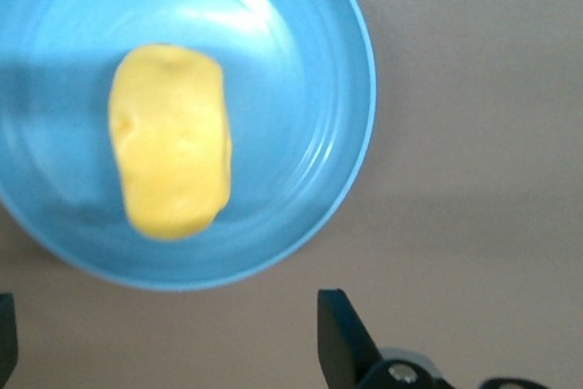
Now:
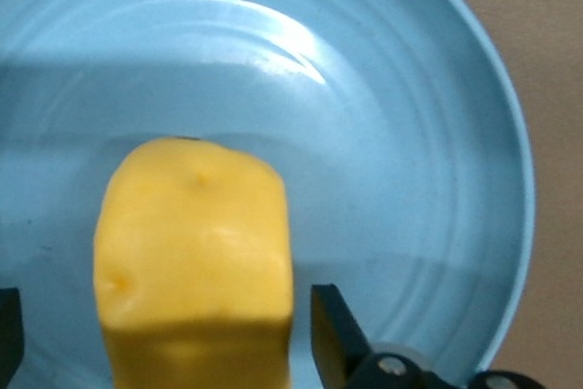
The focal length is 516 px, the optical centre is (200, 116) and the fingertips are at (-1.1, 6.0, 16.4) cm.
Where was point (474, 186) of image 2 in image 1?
[346, 77]
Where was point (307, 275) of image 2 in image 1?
[242, 142]
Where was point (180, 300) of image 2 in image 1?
[159, 131]
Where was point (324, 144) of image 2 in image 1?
[253, 52]
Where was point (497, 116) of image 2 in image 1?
[354, 29]
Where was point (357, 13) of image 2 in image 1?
out of view
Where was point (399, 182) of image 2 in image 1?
[302, 77]
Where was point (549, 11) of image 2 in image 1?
out of view
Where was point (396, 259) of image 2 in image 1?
[300, 127]
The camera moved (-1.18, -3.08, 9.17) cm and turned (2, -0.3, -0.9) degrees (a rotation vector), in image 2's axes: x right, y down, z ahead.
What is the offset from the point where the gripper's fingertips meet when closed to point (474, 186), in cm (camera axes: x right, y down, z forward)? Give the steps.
In image 1: (346, 77)
Lens distortion: small
Without the rotation = (346, 77) rotated by (-2, 0.3, 0.9) degrees = (349, 97)
Shift in x = 349 - 474 = -125 px
Pixels from centre = 349 - 200 = 149 px
Depth = (focal length · move right - pixels from centre · move ahead) / shift = (516 · (-1.18) - 149 · 9.17) / (-125) = (-608.88 - 1366.33) / (-125) = -1975.21 / (-125) = 15.8 cm
Right of the camera = (x - centre x) · depth / focal length = (474 - 200) · 15.8 / 516 = 8.4 cm
Down from the camera = (y - centre y) · depth / focal length = (186 - 116) · 15.8 / 516 = 2.1 cm
Offset = (right, down, depth) - fingertips = (8.4, 2.1, 15.8) - (-1.1, 6.0, 16.4) = (9.5, -3.9, -0.6) cm
Between the fingers? no
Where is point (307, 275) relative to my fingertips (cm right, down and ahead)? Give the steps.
In image 1: (242, 142)
Lens distortion: small
Without the rotation = (242, 142) rotated by (-2, 0.3, 0.9) degrees = (244, 161)
Shift in y = 161 - 275 = -114 px
Pixels from centre = 161 - 116 = 45 px
Depth = (focal length · move down - pixels from centre · move ahead) / shift = (516 · (-3.08) - 45 · 9.17) / (-114) = (-1589.28 - 412.65) / (-114) = -2001.93 / (-114) = 17.6 cm
Right of the camera = (x - centre x) · depth / focal length = (307 - 200) · 17.6 / 516 = 3.6 cm
Down from the camera = (y - centre y) · depth / focal length = (275 - 116) · 17.6 / 516 = 5.4 cm
Offset = (right, down, depth) - fingertips = (3.6, 5.4, 17.6) - (-1.1, 6.0, 16.4) = (4.7, -0.6, 1.2) cm
Between the fingers? maybe
